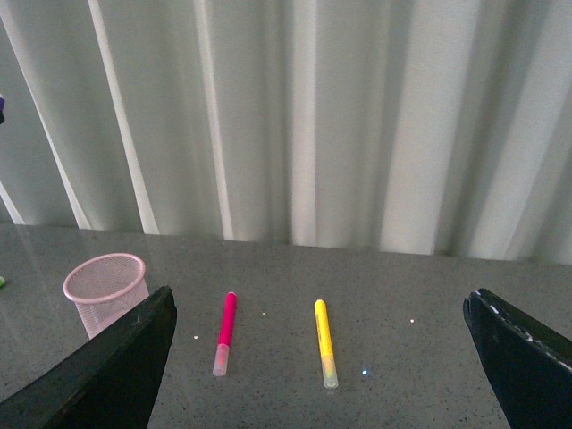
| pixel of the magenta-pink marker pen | (226, 343) |
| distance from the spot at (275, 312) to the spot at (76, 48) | 20.6in |
